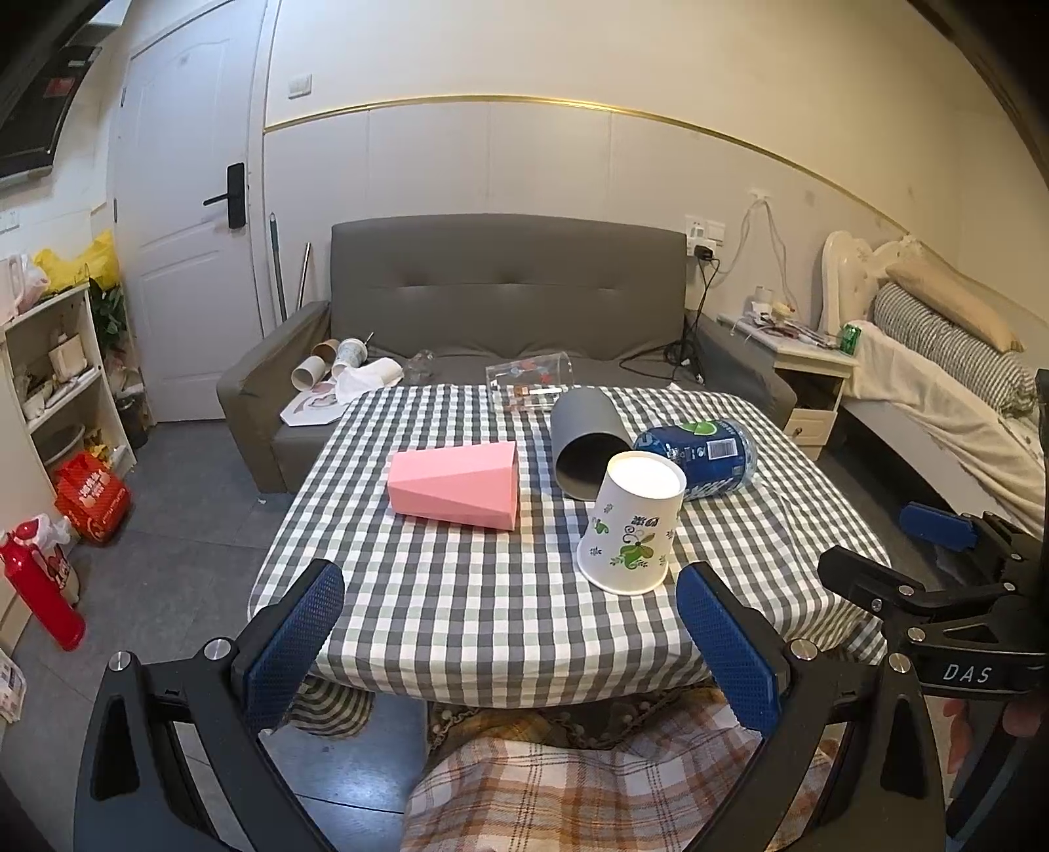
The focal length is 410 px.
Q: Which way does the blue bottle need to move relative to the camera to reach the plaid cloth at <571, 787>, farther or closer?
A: Closer
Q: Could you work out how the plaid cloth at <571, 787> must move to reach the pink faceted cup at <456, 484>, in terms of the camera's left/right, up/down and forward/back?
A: Left: 8.1 cm, up: 21.2 cm and forward: 8.2 cm
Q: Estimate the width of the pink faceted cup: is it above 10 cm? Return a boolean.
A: False
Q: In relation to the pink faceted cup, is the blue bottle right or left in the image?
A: Right
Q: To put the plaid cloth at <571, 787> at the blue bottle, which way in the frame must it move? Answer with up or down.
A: Up
